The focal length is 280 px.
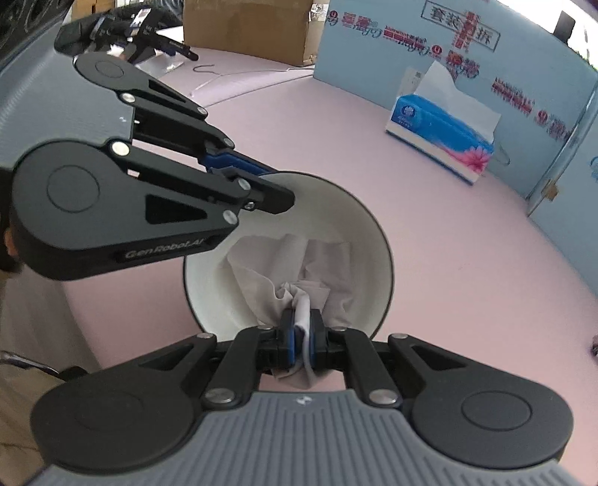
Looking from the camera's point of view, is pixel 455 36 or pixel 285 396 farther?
pixel 455 36

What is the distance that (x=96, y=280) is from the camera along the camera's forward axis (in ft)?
0.577

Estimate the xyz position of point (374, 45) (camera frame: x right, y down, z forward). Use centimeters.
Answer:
(12.9, -35.7, 38.4)

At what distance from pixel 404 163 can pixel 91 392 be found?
37.3cm

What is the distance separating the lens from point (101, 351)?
146 mm

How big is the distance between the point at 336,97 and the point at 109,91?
0.433 metres

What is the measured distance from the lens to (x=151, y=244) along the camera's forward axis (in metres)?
0.078

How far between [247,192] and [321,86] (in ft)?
1.451

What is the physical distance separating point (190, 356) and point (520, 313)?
301 millimetres

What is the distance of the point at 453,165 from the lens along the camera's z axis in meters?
0.339

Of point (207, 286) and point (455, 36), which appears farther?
point (455, 36)

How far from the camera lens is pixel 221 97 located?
383mm

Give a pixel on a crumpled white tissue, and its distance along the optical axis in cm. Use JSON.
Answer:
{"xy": [283, 269], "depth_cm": 15.9}

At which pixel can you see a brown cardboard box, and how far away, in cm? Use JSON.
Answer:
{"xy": [247, 26], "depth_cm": 50.6}

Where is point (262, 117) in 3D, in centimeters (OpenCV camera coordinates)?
(-5.3, -18.0, 35.2)

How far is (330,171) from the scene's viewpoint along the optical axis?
29.5 centimetres

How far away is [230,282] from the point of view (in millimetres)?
156

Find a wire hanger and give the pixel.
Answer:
(213, 74)

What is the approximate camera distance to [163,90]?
0.407ft
